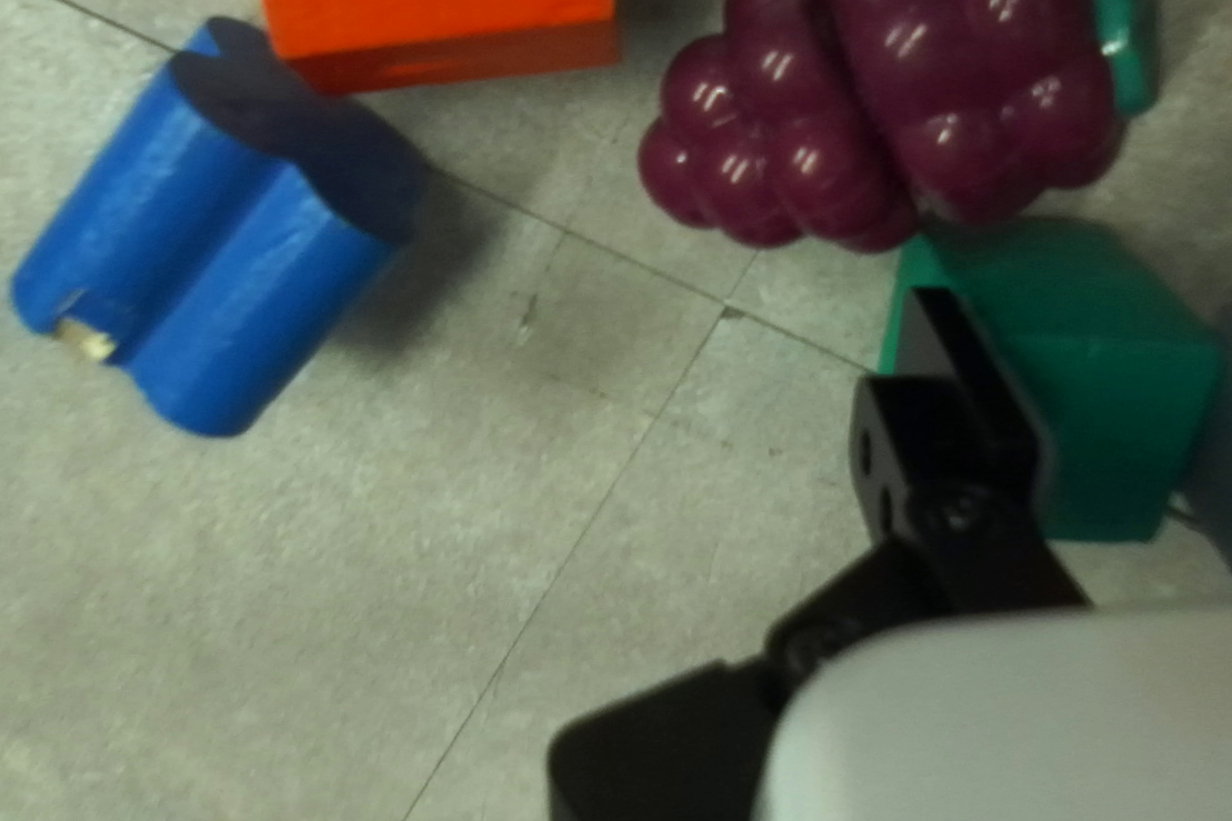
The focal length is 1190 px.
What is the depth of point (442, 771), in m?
0.247
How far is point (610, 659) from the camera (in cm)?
23.2
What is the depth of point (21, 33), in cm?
17.0
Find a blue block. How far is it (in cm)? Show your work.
Location: (229, 226)
Opposite edges: (102, 149), (337, 319)
Size in pixels = sqrt((337 - 102)^2 + (319 - 149)^2) = 290 px
Actual size ≈ 3.5 cm
Depth = focal length * actual size / size in pixels = 1190 * 3.5 / 290 = 14.4 cm
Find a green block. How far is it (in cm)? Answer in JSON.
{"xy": [1103, 347], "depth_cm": 15.0}
